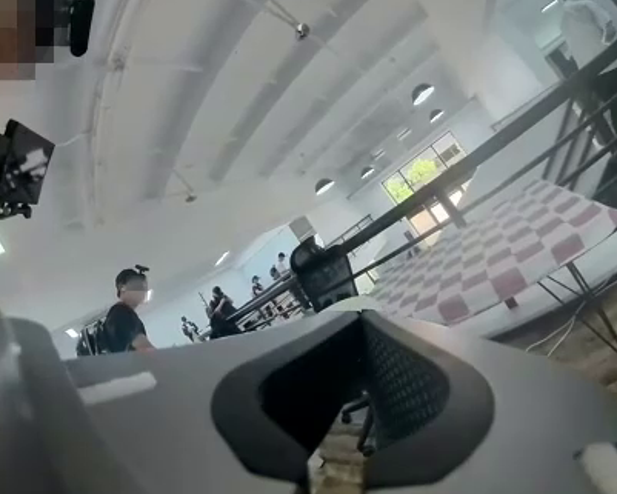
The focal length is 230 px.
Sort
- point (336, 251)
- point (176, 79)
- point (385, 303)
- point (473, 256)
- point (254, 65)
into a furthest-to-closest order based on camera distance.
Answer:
point (254, 65) > point (176, 79) > point (336, 251) > point (385, 303) > point (473, 256)

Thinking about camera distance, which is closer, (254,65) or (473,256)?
(473,256)

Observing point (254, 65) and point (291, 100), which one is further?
point (291, 100)

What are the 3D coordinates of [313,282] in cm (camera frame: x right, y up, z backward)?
(3.0, -25.3, -170.2)

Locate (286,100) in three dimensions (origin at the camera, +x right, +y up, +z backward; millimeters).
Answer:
(-544, 2882, -4164)

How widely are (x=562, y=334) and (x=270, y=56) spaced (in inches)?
186.52

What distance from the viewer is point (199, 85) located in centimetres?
284.3

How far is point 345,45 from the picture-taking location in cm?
327.6

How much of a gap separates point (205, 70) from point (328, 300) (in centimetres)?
339.6

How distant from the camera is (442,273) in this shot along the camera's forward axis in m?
0.863

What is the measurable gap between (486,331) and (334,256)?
1.112 m

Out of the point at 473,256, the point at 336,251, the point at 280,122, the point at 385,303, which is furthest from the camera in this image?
the point at 280,122

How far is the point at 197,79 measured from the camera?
2.814 meters

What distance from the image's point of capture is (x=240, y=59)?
2900 mm

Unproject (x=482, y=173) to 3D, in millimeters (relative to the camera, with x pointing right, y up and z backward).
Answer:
(2074, 837, -2202)

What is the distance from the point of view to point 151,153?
358.5cm

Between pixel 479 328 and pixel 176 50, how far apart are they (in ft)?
13.855

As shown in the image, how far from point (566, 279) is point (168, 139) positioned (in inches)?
204.82

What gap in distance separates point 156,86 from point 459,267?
3.895m

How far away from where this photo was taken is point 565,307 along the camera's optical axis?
84.1cm

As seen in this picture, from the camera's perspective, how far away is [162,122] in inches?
125.03

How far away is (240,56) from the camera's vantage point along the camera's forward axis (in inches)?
112.07

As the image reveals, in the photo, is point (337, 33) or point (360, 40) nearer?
point (337, 33)
